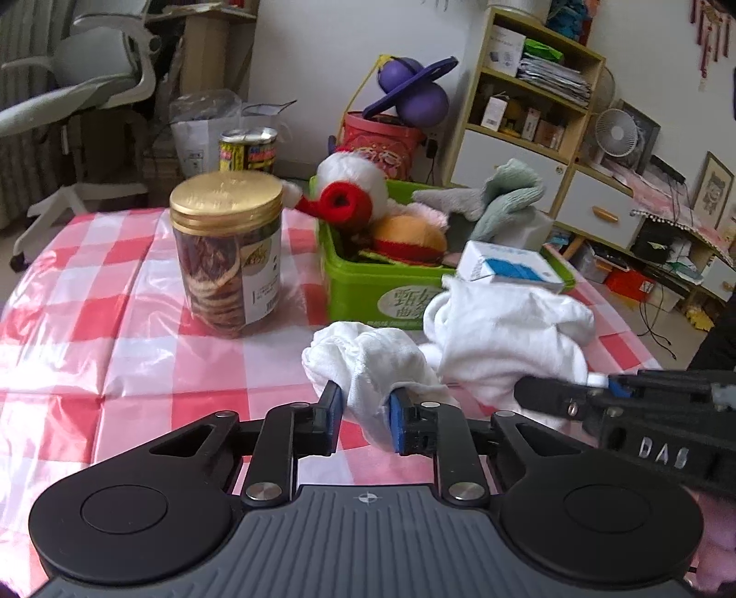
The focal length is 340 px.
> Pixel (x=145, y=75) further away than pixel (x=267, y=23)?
Nope
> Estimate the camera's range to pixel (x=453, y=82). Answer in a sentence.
Pixel (x=453, y=82) is at a depth of 38.7 inches.
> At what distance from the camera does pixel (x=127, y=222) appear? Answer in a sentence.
The distance from the camera to pixel (x=127, y=222) is 14.1 inches.
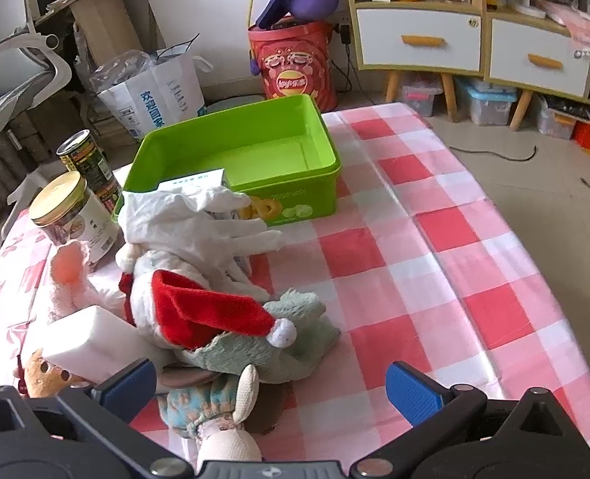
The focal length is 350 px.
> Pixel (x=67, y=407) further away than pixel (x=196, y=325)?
Nope
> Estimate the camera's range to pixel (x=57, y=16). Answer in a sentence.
Pixel (x=57, y=16) is at a depth of 35.1 inches.
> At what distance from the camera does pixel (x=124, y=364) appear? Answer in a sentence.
The distance from the camera to pixel (x=124, y=364) is 8.3 inches.
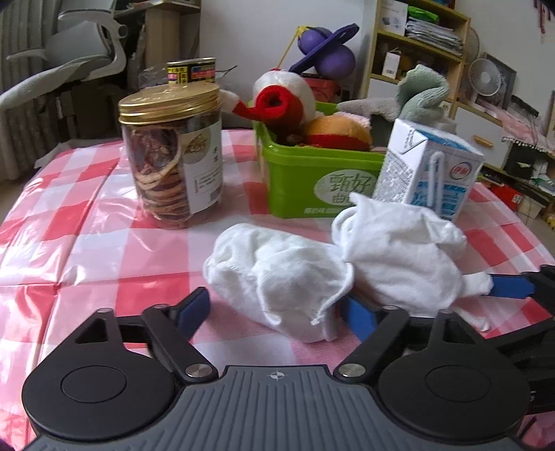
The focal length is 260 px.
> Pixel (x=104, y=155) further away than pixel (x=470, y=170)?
Yep
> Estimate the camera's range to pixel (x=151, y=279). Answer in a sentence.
Pixel (x=151, y=279) is at a depth of 6.6 inches.
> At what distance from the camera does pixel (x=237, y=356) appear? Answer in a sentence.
The distance from the camera to pixel (x=237, y=356) is 5.2 inches.
